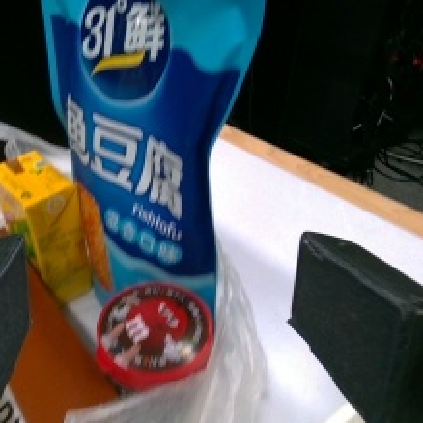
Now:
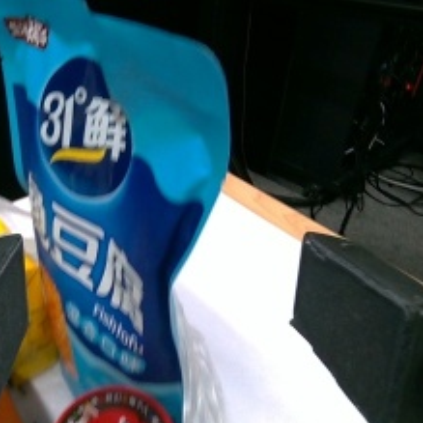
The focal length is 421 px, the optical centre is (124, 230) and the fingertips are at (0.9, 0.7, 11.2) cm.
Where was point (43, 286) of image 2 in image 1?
[80, 205]
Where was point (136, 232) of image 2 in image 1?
[174, 120]
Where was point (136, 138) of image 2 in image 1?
[174, 32]
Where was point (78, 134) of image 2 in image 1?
[118, 41]
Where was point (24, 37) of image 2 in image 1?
out of view
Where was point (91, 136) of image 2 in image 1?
[131, 41]
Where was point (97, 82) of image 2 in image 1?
out of view
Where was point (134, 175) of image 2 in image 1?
[172, 68]
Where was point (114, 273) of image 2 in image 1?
[153, 167]
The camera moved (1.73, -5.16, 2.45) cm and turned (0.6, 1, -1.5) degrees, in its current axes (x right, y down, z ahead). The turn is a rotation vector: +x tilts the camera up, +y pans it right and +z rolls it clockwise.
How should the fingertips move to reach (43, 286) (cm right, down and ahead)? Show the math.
Match in image 1: (80, 205)
Lens distortion: small
With the camera's turn undone = (80, 205) rotated by (-0.6, -1, 1.5) degrees = (73, 208)
Parallax in y = 208 - 286 = -78 px
Pixels from centre = 208 - 230 = -22 px
Depth = (focal length * move down - pixels from centre * move ahead) / parallax = (421 * (-5.16) - (-22) * 2.45) / (-78) = (-2172.36 - (-53.9)) / (-78) = -2118.46 / (-78) = 27.2 cm
Right of the camera = (x - centre x) * depth / focal length = (43 - 124) * 27.2 / 421 = -5.2 cm
Down from the camera = (y - centre y) * depth / focal length = (286 - 230) * 27.2 / 421 = 3.6 cm
From the fingertips = (right, down, depth) - fingertips = (-5.2, 3.6, 27.2) - (0.9, 0.7, 11.2) = (-6.1, 2.9, 16.0) cm
If I closed now, would that point be between the fingertips? no
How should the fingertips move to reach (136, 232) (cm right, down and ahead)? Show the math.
Match in image 1: (174, 120)
Lens distortion: small
With the camera's turn undone = (174, 120) rotated by (-0.6, -1, 1.5) degrees = (169, 126)
Parallax in y = 126 - 232 = -106 px
Pixels from centre = 126 - 230 = -104 px
Depth = (focal length * move down - pixels from centre * move ahead) / parallax = (421 * (-5.16) - (-104) * 2.45) / (-106) = (-2172.36 - (-254.8)) / (-106) = -1917.56 / (-106) = 18.1 cm
Right of the camera = (x - centre x) * depth / focal length = (136 - 124) * 18.1 / 421 = 0.5 cm
Down from the camera = (y - centre y) * depth / focal length = (232 - 230) * 18.1 / 421 = 0.1 cm
From the fingertips = (right, down, depth) - fingertips = (0.5, 0.1, 18.1) - (0.9, 0.7, 11.2) = (-0.4, -0.6, 6.9) cm
If I closed now, would that point be between the fingertips? no
